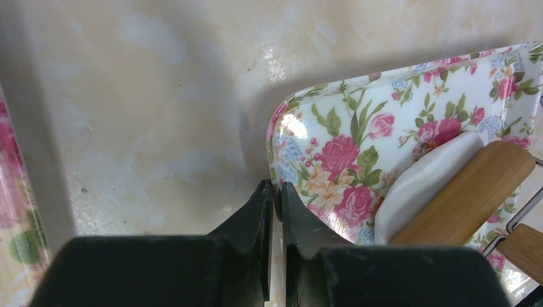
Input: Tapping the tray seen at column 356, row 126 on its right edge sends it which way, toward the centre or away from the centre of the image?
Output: toward the centre
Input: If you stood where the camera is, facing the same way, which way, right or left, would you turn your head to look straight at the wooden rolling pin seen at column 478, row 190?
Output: right
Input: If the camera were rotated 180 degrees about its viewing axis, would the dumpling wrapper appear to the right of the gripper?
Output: no
